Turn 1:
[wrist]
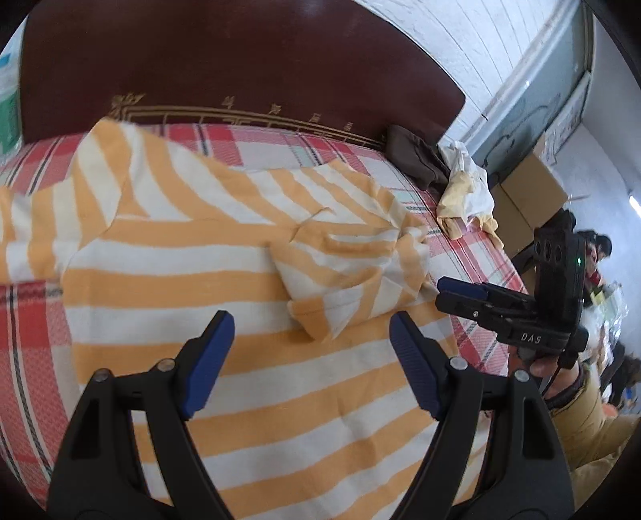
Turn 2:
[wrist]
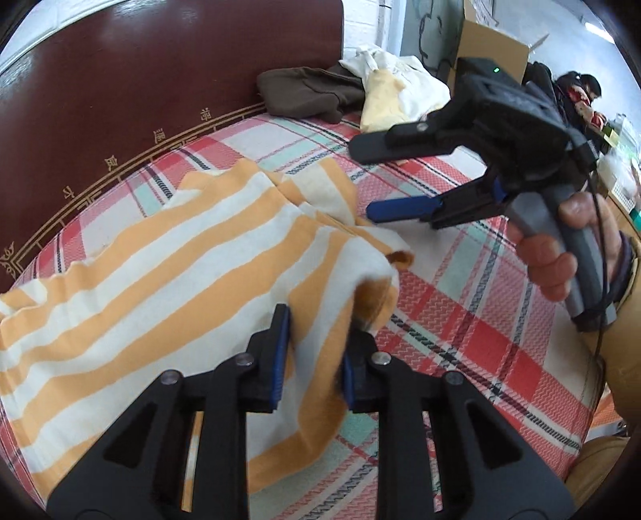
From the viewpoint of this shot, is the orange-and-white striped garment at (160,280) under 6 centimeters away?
no
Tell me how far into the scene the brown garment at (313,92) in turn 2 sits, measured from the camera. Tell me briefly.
The depth is 30.0 centimeters.
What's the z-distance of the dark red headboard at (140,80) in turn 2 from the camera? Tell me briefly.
That's 18.9 centimeters.
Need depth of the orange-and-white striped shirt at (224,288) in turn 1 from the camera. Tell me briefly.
The orange-and-white striped shirt at (224,288) in turn 1 sits about 15.9 centimeters away.
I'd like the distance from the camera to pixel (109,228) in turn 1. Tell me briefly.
Around 13.6 centimeters.
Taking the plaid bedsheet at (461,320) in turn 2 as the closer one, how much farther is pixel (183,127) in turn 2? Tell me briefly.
Depth difference is 12.9 centimeters.
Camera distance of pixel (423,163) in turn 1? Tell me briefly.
The camera is 42.4 centimeters from pixel (423,163) in turn 1.
